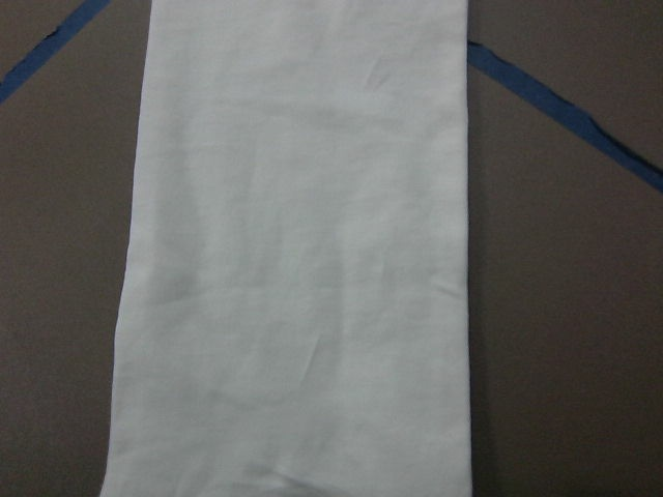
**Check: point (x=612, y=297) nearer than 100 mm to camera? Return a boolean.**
false

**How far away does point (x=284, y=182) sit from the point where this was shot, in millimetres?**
177

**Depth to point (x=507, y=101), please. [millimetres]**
182

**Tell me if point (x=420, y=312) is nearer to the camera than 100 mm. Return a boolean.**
false

